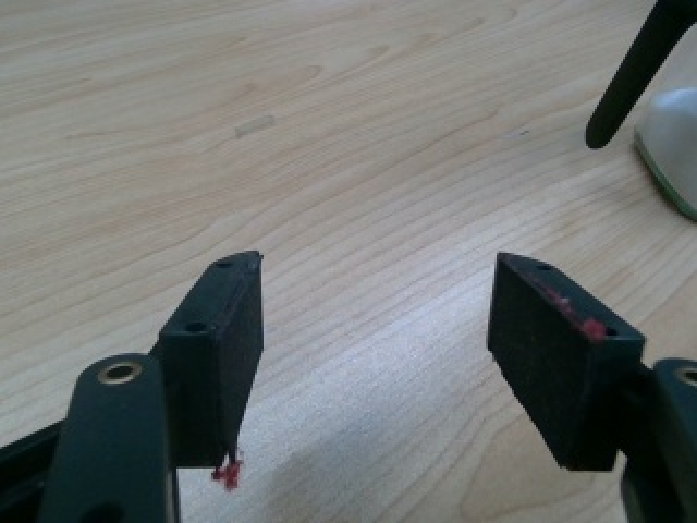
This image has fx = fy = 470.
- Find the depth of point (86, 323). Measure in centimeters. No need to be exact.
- It's 15 cm away.
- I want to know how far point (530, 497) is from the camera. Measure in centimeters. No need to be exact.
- Roughly 12 cm from the viewpoint.
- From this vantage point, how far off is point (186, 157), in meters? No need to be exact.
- The camera is 0.21 m from point (186, 157).
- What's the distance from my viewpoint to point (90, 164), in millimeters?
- It's roughly 207 mm from the lens.
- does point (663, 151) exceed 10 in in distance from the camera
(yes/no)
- No.
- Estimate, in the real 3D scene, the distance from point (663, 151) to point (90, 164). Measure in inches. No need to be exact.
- ~10 in
